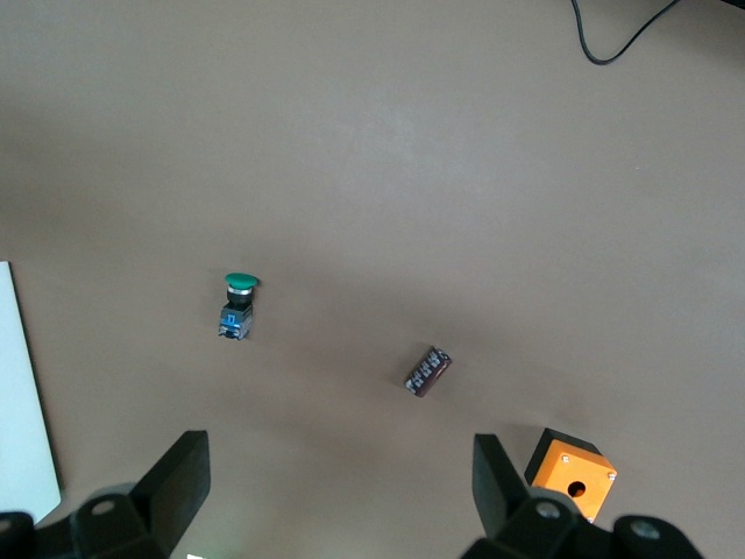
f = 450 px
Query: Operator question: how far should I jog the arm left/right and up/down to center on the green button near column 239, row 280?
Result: left: 15.3 centimeters, up: 1.6 centimeters
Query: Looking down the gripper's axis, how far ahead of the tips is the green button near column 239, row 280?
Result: 39.5 centimeters
